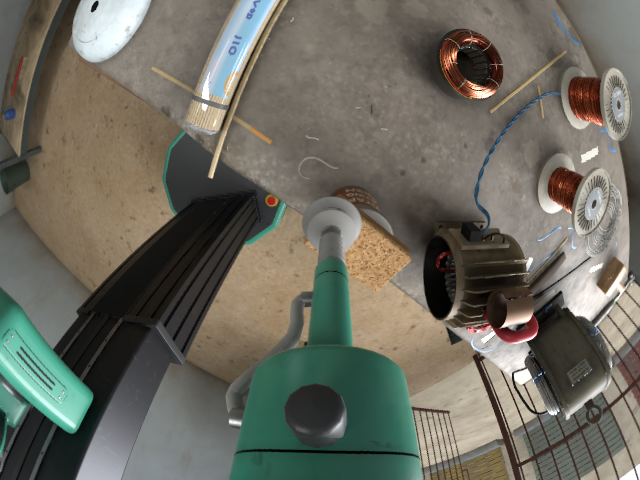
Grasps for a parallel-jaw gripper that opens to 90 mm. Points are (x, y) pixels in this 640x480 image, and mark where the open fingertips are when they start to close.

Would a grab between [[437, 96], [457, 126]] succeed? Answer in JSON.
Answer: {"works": false, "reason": "misses"}

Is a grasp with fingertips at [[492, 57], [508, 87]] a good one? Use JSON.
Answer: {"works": false, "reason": "finger_hits_object"}

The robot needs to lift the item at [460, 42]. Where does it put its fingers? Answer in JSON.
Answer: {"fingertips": [[466, 75], [477, 108]]}

